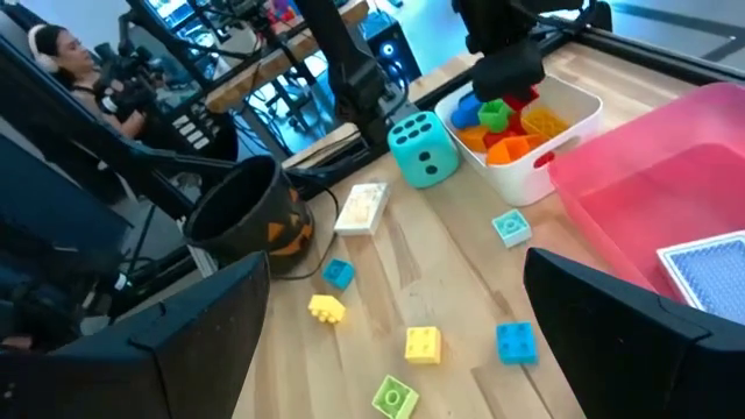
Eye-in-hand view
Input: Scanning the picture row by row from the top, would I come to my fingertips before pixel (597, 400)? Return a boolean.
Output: True.
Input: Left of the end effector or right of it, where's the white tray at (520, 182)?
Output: Right.
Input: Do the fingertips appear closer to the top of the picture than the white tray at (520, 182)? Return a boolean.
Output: False.
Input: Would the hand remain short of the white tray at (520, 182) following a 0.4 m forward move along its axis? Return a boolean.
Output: False
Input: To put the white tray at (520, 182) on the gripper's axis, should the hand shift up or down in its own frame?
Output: Down.
